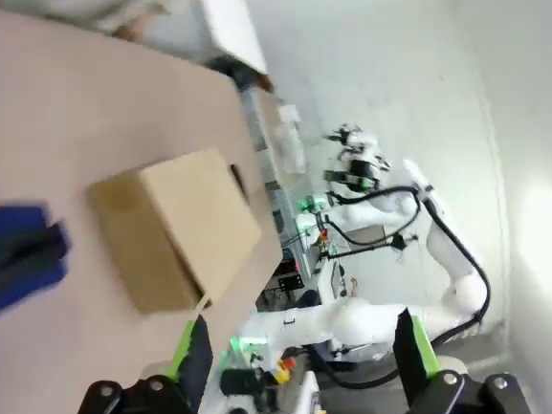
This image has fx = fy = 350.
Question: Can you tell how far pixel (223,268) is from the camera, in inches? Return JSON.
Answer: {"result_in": 18.2}

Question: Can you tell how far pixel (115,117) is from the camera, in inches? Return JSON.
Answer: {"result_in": 18.3}

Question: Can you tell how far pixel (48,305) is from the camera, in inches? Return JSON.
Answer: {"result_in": 11.4}

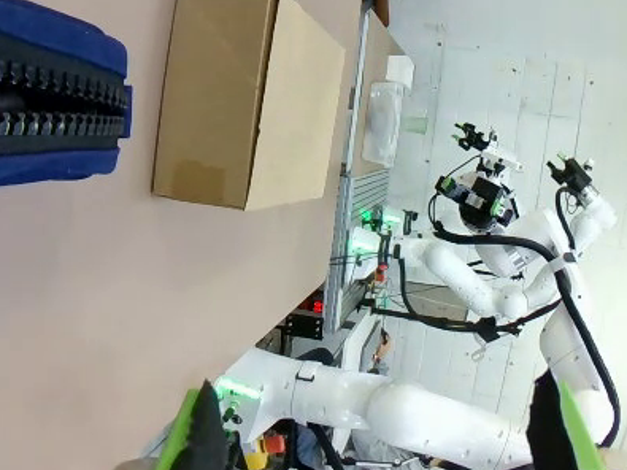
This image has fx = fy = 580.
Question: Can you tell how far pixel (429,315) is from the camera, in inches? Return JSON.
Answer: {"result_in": 108.6}

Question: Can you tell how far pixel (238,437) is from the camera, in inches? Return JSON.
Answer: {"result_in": 38.6}

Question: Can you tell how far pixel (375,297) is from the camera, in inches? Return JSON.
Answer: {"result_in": 103.3}

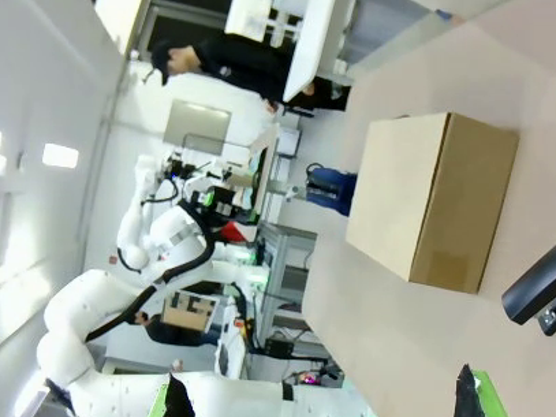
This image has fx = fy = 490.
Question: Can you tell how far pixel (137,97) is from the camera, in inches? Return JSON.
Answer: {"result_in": 247.5}

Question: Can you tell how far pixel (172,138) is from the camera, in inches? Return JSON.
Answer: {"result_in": 251.9}

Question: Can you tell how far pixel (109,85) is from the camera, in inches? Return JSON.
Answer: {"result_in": 225.6}

